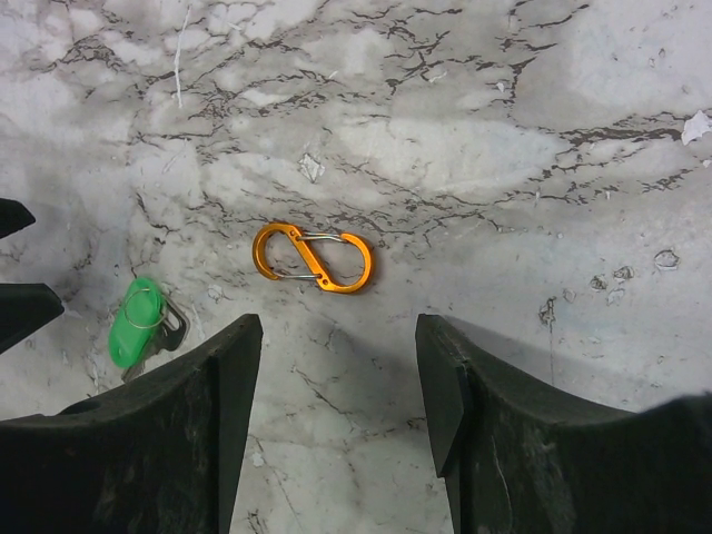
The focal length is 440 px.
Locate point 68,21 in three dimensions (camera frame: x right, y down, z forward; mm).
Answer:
(-144, -123, 215)

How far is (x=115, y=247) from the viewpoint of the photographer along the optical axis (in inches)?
8.31

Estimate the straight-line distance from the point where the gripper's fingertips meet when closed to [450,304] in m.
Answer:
0.039

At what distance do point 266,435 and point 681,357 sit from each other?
15.0 cm

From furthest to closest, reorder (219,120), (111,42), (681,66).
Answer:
(111,42), (219,120), (681,66)

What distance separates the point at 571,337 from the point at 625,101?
0.072 m

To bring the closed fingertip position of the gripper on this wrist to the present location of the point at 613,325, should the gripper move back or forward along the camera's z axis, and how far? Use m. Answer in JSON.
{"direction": "back", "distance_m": 0.018}

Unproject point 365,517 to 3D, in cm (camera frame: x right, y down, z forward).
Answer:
(0.3, 9.5, 16.7)

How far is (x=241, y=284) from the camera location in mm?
183

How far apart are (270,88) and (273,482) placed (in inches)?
6.35

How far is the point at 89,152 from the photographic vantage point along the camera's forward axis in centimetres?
21.4

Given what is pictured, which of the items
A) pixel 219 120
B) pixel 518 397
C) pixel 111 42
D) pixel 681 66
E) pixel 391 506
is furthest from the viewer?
pixel 111 42

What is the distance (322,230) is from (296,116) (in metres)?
0.046

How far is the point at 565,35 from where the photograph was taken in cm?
13.2

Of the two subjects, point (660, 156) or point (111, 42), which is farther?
point (111, 42)

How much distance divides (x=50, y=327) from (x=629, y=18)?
28.6 centimetres

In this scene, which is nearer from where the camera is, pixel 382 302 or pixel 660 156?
pixel 660 156

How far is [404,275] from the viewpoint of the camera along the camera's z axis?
15.6 centimetres

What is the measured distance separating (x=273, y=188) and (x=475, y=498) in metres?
0.132

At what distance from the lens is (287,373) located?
17.7cm

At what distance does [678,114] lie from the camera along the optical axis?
0.123 m

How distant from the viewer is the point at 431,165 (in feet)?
0.493

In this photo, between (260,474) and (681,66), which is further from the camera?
(260,474)

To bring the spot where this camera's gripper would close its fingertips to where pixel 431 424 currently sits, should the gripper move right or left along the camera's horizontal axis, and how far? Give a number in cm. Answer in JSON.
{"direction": "right", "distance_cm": 2.8}

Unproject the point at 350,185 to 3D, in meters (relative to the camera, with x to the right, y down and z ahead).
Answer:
(-0.003, -0.031, 0.162)

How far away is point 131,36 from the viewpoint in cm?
20.0

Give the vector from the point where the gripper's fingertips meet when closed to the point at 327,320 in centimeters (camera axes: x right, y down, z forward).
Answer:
(-0.5, 0.2, 1.9)
